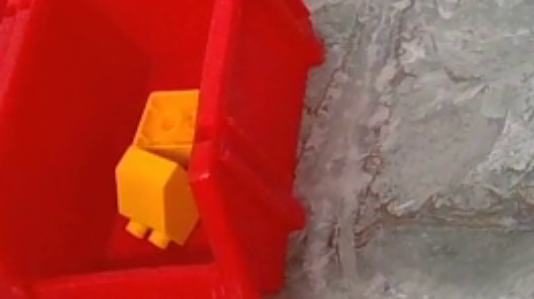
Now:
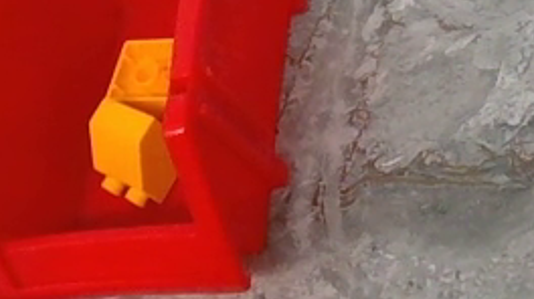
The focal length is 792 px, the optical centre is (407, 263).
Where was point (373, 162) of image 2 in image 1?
[385, 206]
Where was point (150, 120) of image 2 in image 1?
[174, 166]
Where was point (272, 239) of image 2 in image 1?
[288, 279]
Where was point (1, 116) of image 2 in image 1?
[34, 162]
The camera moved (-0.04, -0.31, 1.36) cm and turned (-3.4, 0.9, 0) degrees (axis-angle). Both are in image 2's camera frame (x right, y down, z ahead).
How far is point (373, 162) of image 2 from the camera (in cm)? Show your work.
Same point in image 1: (385, 206)
Lens distortion: small
Corrected for the turn = (385, 206) rotated by (3.4, -0.9, 0) degrees = (372, 158)
Parallax in y = 158 − 162 = -4 px, too small to triangulate
Depth by eye ≈ 32.7 cm
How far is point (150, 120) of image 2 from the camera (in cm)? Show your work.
Same point in image 1: (174, 166)
Lens distortion: small
Corrected for the turn = (174, 166) rotated by (3.4, -0.9, 0) degrees = (158, 117)
Parallax in x = 158 − 150 = 8 px, too small to triangulate
Depth by eye ≈ 33.2 cm
